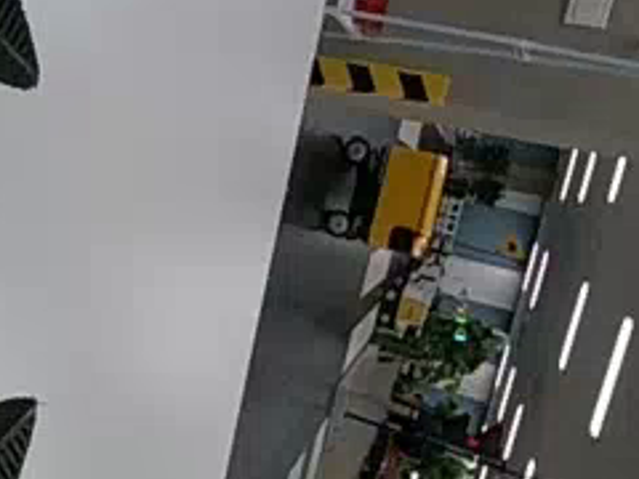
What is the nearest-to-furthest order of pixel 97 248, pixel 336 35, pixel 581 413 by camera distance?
1. pixel 97 248
2. pixel 336 35
3. pixel 581 413

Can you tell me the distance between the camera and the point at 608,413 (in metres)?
5.934

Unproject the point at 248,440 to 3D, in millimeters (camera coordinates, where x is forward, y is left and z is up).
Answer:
(3701, 462, -1304)

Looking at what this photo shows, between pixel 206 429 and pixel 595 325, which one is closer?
pixel 206 429

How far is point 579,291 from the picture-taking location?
27.885 feet

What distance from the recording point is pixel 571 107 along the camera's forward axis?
192.3 cm

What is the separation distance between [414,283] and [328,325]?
14.749ft

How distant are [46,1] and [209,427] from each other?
0.416 metres

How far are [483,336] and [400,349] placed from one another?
82.36 inches

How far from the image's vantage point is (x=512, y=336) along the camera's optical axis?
11.772m

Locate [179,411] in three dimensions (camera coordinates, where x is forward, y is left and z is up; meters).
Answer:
(0.459, 0.114, -0.140)

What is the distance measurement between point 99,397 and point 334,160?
3832 millimetres

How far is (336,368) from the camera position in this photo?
242.31 inches

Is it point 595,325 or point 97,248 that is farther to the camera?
point 595,325

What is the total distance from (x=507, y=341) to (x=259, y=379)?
9159mm

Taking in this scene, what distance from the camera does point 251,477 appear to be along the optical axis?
395.2cm

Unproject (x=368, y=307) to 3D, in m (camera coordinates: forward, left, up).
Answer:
(7.250, -0.595, -0.845)

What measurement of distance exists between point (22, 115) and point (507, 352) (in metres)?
12.329

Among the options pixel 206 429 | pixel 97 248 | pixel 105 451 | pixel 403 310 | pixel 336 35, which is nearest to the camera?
pixel 97 248

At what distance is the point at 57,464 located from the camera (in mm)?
310

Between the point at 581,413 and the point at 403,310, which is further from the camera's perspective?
the point at 403,310

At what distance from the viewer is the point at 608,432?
5.783 metres

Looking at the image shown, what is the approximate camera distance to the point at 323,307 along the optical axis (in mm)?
4898
